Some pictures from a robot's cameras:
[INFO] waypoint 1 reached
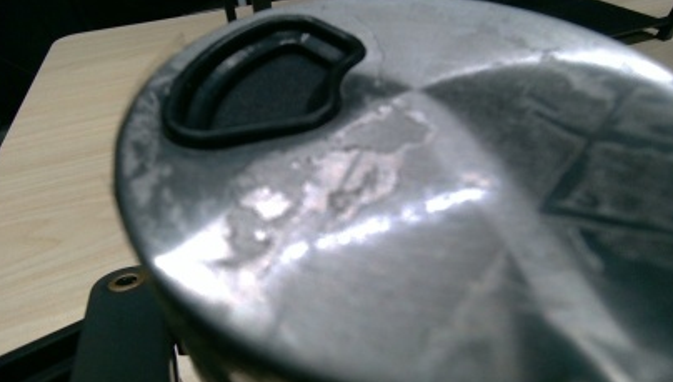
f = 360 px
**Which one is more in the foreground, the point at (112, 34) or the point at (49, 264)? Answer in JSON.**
{"estimate": "point at (49, 264)"}

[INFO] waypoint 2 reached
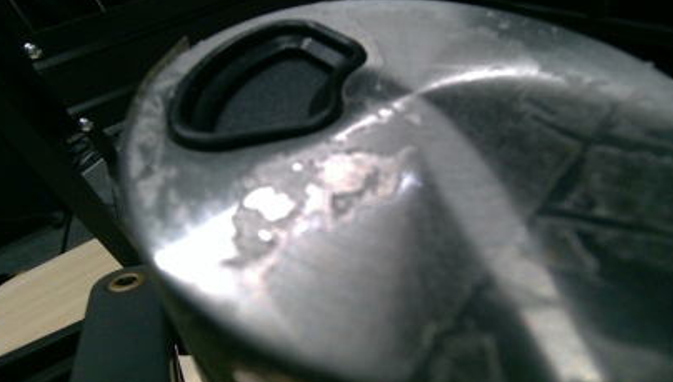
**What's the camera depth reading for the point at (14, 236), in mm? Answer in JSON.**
{"estimate_mm": 1376}

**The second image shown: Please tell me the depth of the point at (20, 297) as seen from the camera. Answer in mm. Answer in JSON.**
{"estimate_mm": 362}

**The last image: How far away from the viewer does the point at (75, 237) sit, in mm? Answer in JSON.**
{"estimate_mm": 1439}

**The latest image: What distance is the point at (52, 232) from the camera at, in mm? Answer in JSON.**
{"estimate_mm": 1429}

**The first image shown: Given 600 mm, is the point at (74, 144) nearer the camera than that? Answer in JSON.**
{"estimate": true}

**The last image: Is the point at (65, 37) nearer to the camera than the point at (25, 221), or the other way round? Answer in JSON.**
{"estimate": "point at (65, 37)"}

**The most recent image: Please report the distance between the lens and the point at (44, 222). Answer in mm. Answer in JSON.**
{"estimate_mm": 1428}

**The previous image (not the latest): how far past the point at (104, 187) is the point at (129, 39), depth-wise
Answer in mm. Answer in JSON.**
{"estimate_mm": 187}

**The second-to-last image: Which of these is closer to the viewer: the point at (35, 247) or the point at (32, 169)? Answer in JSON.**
{"estimate": "point at (35, 247)"}

